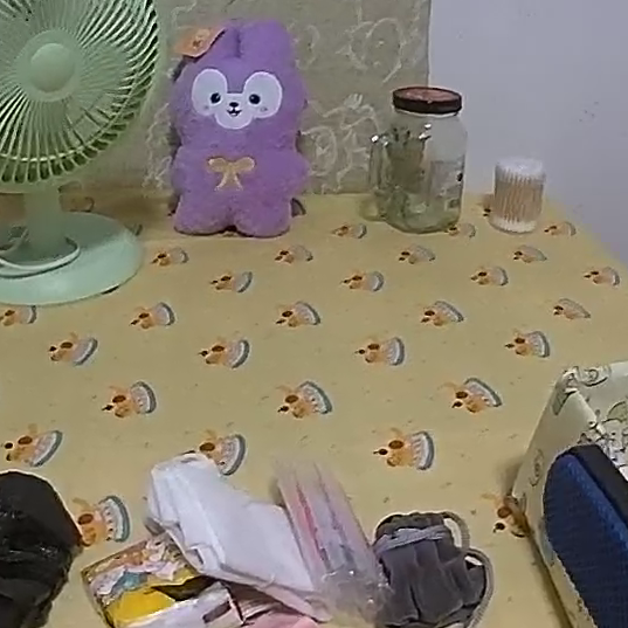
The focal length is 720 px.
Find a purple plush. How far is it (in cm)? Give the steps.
Position in the image: (237, 133)
Opposite edges: (239, 21), (239, 234)
Size in pixels = 234 - 21 = 213 px
True size ≈ 22.8 cm
Depth = focal length × true size / size in pixels = 720 × 22.8 / 213 = 77.1 cm
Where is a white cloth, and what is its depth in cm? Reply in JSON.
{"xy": [218, 519], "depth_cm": 29.4}
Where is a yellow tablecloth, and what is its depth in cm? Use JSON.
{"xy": [247, 344], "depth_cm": 55.1}
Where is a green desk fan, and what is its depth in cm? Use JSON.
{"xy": [30, 110], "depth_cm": 50.2}
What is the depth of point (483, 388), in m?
0.49
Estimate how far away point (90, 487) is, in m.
0.40
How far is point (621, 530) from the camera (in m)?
0.09
